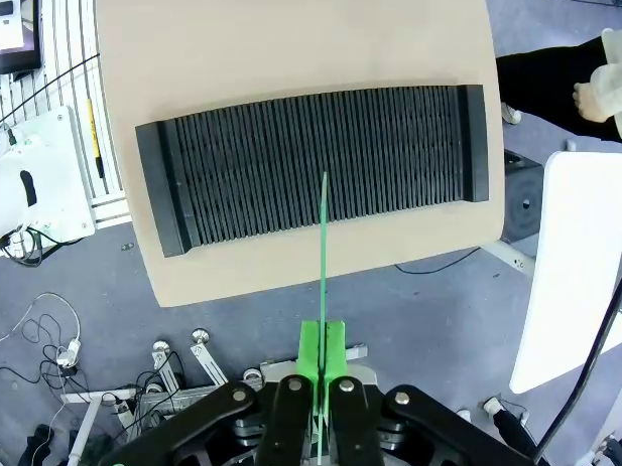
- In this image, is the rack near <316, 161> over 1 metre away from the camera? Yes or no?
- No
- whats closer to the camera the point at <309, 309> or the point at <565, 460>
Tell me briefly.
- The closer one is the point at <309, 309>.
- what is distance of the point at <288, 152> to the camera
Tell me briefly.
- Its depth is about 0.472 metres.
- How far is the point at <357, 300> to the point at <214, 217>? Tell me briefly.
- About 1.231 metres.
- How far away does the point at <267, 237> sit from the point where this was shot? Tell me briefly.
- That's 0.519 metres.
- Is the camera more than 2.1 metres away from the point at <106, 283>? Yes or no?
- No
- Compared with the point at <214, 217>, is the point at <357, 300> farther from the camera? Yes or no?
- Yes
